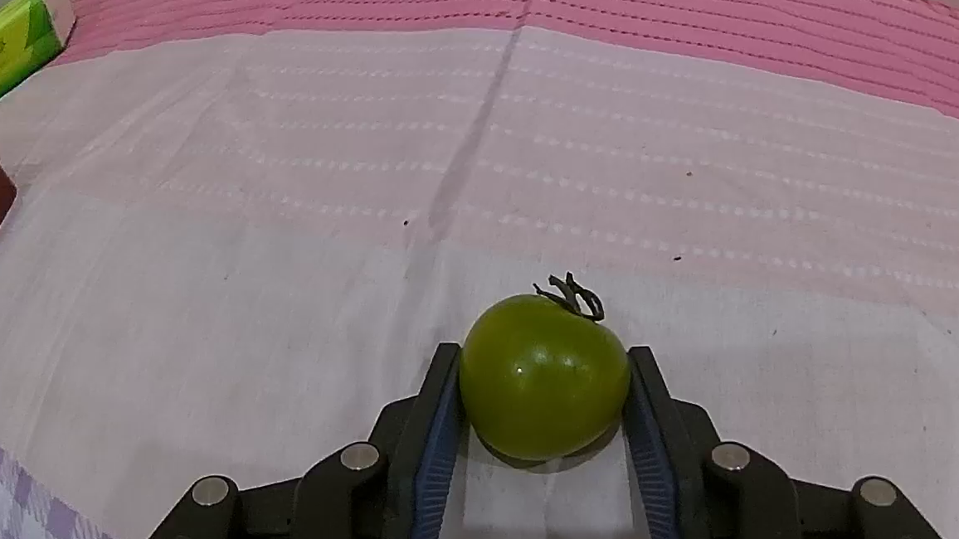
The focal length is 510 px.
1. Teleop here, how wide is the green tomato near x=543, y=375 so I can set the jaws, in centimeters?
3.6
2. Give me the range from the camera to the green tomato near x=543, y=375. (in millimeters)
97
